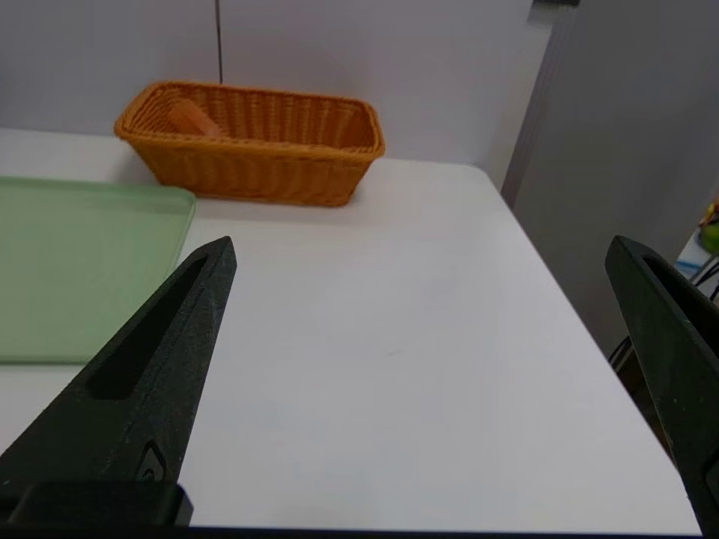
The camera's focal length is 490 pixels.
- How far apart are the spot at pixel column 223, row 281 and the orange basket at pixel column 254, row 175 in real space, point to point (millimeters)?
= 458
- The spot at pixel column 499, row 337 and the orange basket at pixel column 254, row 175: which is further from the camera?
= orange basket at pixel column 254, row 175
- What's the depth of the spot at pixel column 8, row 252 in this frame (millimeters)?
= 454
